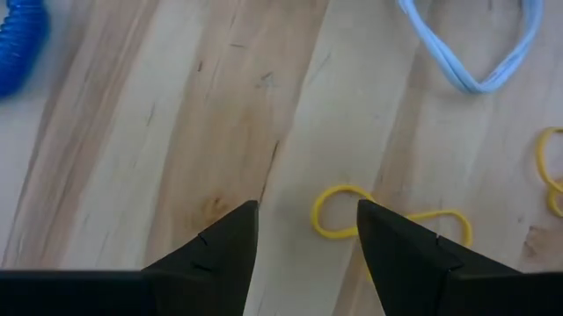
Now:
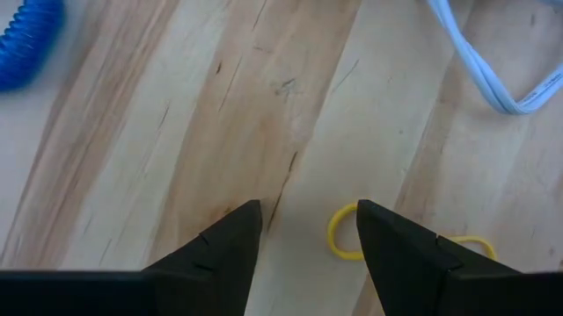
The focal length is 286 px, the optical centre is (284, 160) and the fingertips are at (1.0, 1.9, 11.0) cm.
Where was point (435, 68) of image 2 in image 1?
[403, 57]
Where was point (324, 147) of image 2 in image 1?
[304, 136]
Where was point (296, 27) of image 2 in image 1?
[269, 25]
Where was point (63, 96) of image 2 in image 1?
[53, 101]
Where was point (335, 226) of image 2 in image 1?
[319, 208]
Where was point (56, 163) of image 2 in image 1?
[51, 165]
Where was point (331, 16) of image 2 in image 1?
[303, 12]
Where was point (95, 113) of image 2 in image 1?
[85, 115]
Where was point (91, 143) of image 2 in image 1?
[82, 144]
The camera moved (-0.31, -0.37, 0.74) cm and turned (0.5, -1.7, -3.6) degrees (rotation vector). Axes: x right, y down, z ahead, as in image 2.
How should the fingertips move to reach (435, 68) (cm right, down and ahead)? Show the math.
In image 1: (403, 57)
Lens distortion: small
With the camera's turn undone = (403, 57) rotated by (-0.5, 1.7, 3.6) degrees = (419, 66)
Shift in x = 419 - 435 = -16 px
Pixels from centre = 419 - 284 = 135 px
Depth = (focal length · move right - pixels from centre · move ahead) / shift = (286 · (-0.31) - 135 · 0.74) / (-16) = (-88.66 - 99.9) / (-16) = -188.56 / (-16) = 11.8 cm
Right of the camera = (x - centre x) · depth / focal length = (435 - 284) · 11.8 / 286 = 6.2 cm
Down from the camera = (y - centre y) · depth / focal length = (68 - 160) · 11.8 / 286 = -3.8 cm
From the fingertips = (right, down, depth) - fingertips = (6.2, -3.8, 11.8) - (1.0, 1.9, 11.0) = (5.2, -5.7, 0.8) cm
Between the fingers? no
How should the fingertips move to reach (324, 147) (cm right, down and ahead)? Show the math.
In image 1: (304, 136)
Lens distortion: small
With the camera's turn undone = (304, 136) rotated by (-0.5, 1.7, 3.6) degrees = (314, 140)
Shift in x = 314 - 324 = -10 px
Pixels from centre = 314 - 284 = 30 px
Depth = (focal length · move right - pixels from centre · move ahead) / shift = (286 · (-0.31) - 30 · 0.74) / (-10) = (-88.66 - 22.2) / (-10) = -110.86 / (-10) = 11.1 cm
Right of the camera = (x - centre x) · depth / focal length = (324 - 284) · 11.1 / 286 = 1.6 cm
Down from the camera = (y - centre y) · depth / focal length = (147 - 160) · 11.1 / 286 = -0.5 cm
From the fingertips = (right, down, depth) - fingertips = (1.6, -0.5, 11.1) - (1.0, 1.9, 11.0) = (0.6, -2.4, 0.1) cm
Between the fingers? no
